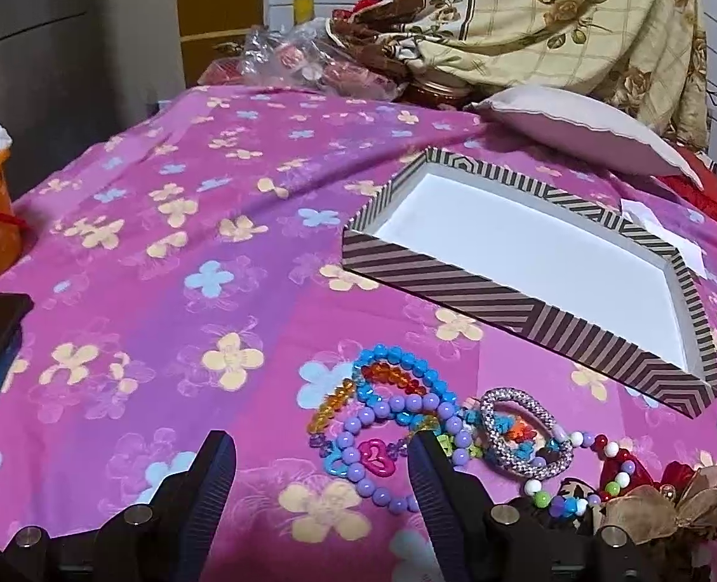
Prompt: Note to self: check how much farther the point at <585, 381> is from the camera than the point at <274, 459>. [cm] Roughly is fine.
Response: 6 cm

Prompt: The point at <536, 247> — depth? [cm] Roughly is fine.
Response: 36 cm

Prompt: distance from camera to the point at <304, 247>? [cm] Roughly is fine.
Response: 33 cm

